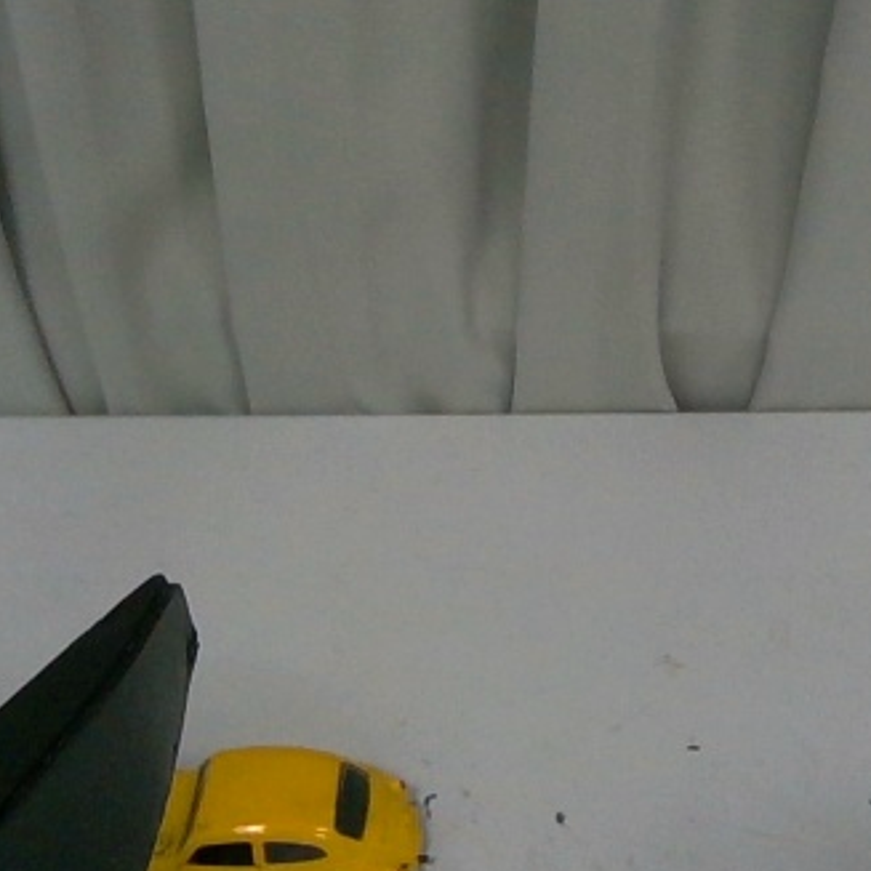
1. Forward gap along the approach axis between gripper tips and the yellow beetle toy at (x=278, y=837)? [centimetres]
About 12.0cm, forward only.
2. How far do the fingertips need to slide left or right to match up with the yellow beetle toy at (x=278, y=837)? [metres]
Looks like 0.069m to the left.
